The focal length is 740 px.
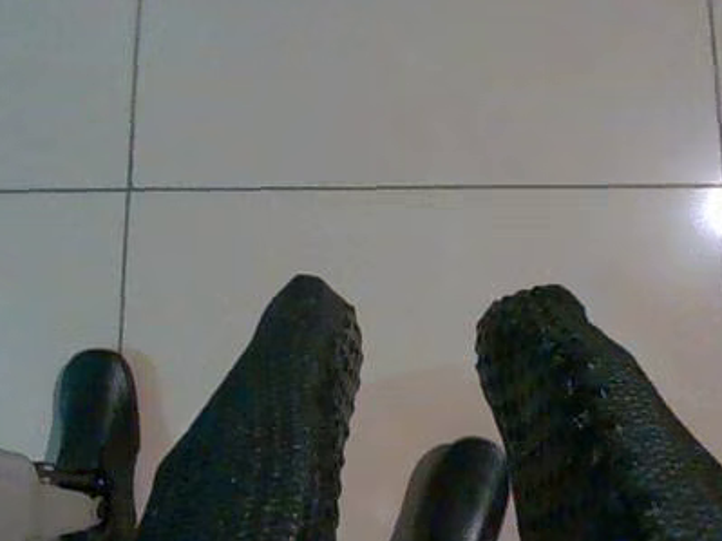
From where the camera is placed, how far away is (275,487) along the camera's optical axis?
6.3cm

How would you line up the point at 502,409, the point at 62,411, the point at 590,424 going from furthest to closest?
the point at 62,411 > the point at 502,409 > the point at 590,424

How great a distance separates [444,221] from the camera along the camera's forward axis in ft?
2.257

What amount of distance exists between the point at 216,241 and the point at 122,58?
20.7 centimetres

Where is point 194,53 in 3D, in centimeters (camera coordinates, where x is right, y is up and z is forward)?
(-16.3, 21.3, 71.8)

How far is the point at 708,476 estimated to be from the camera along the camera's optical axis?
0.213 ft

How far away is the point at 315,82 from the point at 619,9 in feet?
1.003

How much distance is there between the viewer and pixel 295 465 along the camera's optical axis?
64 millimetres

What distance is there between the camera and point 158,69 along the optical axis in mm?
718

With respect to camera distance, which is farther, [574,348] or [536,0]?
[536,0]

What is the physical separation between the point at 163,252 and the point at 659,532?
26.48 inches

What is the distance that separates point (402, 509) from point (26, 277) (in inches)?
16.24

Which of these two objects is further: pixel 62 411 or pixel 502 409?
pixel 62 411

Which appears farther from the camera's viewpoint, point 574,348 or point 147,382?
point 147,382

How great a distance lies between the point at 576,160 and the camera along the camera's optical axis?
0.691 metres

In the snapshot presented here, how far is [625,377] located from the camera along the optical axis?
0.075m

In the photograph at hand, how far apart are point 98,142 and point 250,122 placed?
0.148 meters

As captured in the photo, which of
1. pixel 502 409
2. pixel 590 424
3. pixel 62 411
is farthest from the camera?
pixel 62 411

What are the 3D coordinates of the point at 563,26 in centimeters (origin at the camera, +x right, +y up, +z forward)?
(19.8, 23.8, 70.7)

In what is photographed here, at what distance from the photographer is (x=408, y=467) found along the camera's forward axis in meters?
0.660

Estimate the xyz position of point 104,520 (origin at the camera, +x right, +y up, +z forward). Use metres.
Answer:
(-0.219, -0.213, 0.633)

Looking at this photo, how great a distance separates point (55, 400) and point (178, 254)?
0.566ft

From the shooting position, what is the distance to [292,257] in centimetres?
69.1
